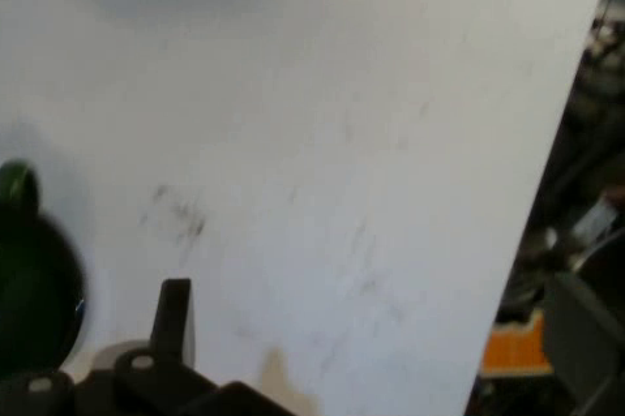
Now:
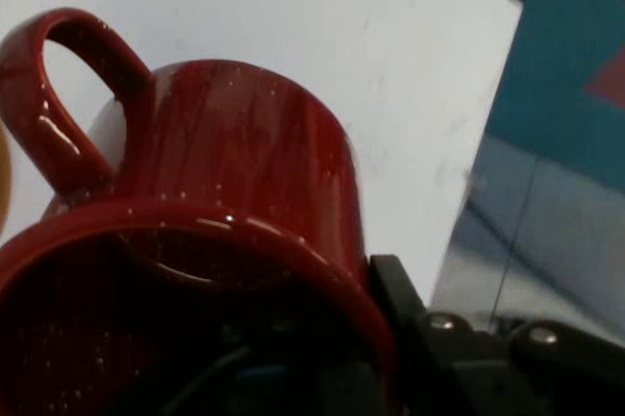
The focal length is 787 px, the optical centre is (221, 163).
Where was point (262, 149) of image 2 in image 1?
out of view
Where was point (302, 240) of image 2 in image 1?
out of view
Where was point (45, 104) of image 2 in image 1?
out of view
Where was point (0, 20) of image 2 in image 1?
out of view
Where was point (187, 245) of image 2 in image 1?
out of view
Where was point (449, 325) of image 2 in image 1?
on the gripper
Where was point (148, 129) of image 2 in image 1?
out of view
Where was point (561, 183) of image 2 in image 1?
out of view
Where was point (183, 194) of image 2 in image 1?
out of view
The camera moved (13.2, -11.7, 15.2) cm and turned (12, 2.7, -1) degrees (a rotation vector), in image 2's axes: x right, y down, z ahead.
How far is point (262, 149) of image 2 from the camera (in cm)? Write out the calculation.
In image 1: out of view, so can't triangulate
Estimated depth ≈ 15.4 cm
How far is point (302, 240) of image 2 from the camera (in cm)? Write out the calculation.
In image 1: out of view, so can't triangulate
Estimated depth ≈ 13.3 cm
